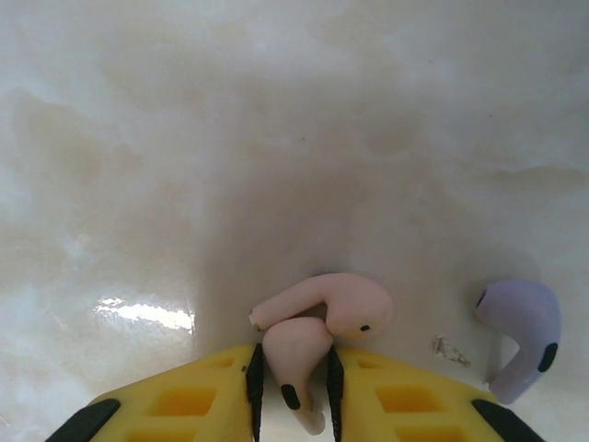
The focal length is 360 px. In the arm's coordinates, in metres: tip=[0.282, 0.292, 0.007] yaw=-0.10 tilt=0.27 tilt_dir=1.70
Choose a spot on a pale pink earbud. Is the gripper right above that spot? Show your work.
Pale pink earbud: at (295, 355)
Spot straight below the gripper: (297, 361)
Error right in the picture ~ 0.000 m
Error up in the picture ~ 0.007 m
Picture right, in the arm's axes = (cos(yaw), sin(yaw)) = (cos(-0.10), sin(-0.10)) = (0.995, -0.100)
Picture up, in the arm's axes = (-sin(yaw), cos(yaw)) = (0.100, 0.995)
Move = error right * picture right + error up * picture up = 0.000 * (0.995, -0.100) + 0.007 * (0.100, 0.995) = (0.001, 0.007) m
Target = tip + move = (0.282, 0.292) + (0.001, 0.007) = (0.283, 0.299) m
Length of the move = sqrt(0.001**2 + 0.007**2) = 0.007 m
Lined up (within 0.02 m)? 0.007 < 0.02, so yes
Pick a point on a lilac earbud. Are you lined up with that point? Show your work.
Lilac earbud: at (519, 326)
Spot straight below the gripper: (297, 361)
Error right in the picture ~ 0.050 m
Error up in the picture ~ 0.016 m
Picture right, in the arm's axes = (cos(yaw), sin(yaw)) = (cos(-0.10), sin(-0.10)) = (0.995, -0.100)
Picture up, in the arm's axes = (-sin(yaw), cos(yaw)) = (0.100, 0.995)
Move = error right * picture right + error up * picture up = 0.050 * (0.995, -0.100) + 0.016 * (0.100, 0.995) = (0.051, 0.011) m
Target = tip + move = (0.282, 0.292) + (0.051, 0.011) = (0.333, 0.303) m
Length of the move = sqrt(0.051**2 + 0.011**2) = 0.052 m
Lined up (within 0.02 m)? 0.052 >= 0.02, so no
